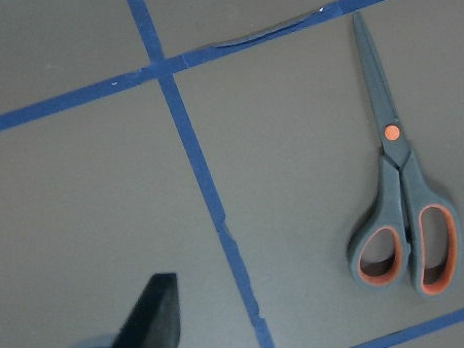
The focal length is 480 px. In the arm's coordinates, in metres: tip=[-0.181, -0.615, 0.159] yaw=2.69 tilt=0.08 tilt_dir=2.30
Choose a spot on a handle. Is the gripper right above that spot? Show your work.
Handle: at (387, 218)
Going straight down, the gripper lands at: (286, 159)
Gap right in the picture: about 0.067 m
Gap up in the picture: about -0.041 m
Picture right, in the arm's axes = (cos(yaw), sin(yaw)) = (cos(2.69), sin(2.69)) = (-0.900, 0.436)
Picture up, in the arm's axes = (-sin(yaw), cos(yaw)) = (-0.436, -0.900)
Move = gap right * picture right + gap up * picture up = 0.067 * (-0.900, 0.436) + (-0.041) * (-0.436, -0.900) = (-0.042, 0.066) m
Goal = tip + move = (-0.181, -0.615) + (-0.042, 0.066) = (-0.223, -0.549) m
Distance to move = sqrt((-0.042)^2 + 0.066^2) = 0.078 m
Lined up (within 0.02 m)? 0.078 >= 0.02, so no
